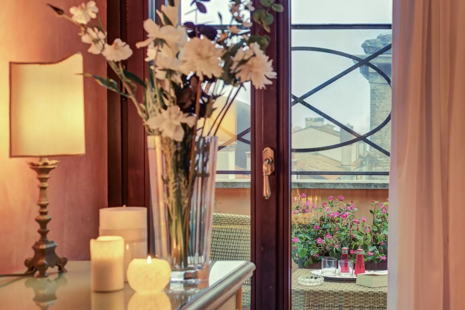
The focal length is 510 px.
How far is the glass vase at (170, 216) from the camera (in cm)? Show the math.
Opposite edges: (172, 141), (172, 279)
Actual span ≈ 35.4 cm
Span in pixels = 279 - 141 = 138 px
Depth = focal length · actual span / span in pixels = 510 · 35.4 / 138 = 130.8 cm
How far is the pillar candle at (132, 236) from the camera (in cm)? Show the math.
Opposite edges: (125, 205), (124, 281)
Actual span ≈ 21.4 cm
Span in pixels = √((125 - 124)² + (281 - 205)²) = 76 px
Depth = focal length · actual span / span in pixels = 510 · 21.4 / 76 = 143.6 cm
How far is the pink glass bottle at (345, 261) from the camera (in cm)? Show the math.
Opposite edges: (344, 247), (344, 272)
Actual span ≈ 10.7 cm
Span in pixels = 272 - 247 = 25 px
Depth = focal length · actual span / span in pixels = 510 · 10.7 / 25 = 218.3 cm
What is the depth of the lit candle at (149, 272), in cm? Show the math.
Opposite edges: (126, 274), (170, 274)
Actual span ≈ 10.8 cm
Span in pixels = 170 - 126 = 44 px
Depth = focal length · actual span / span in pixels = 510 · 10.8 / 44 = 125.2 cm
